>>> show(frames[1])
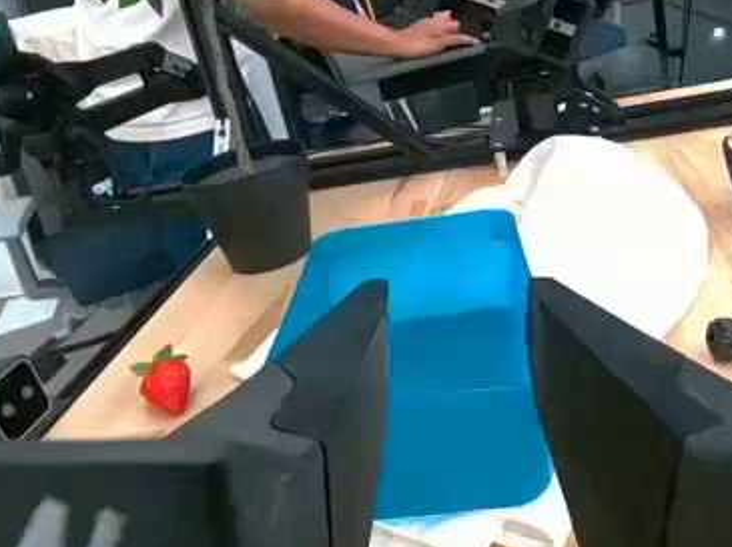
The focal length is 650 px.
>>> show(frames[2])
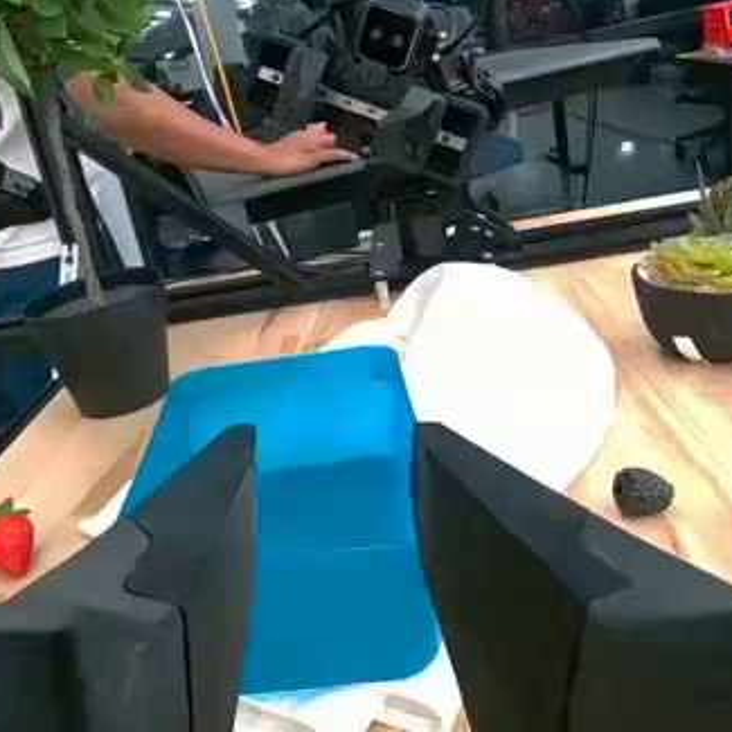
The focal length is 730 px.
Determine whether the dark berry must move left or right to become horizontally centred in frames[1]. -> left
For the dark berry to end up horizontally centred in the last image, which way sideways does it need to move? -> left
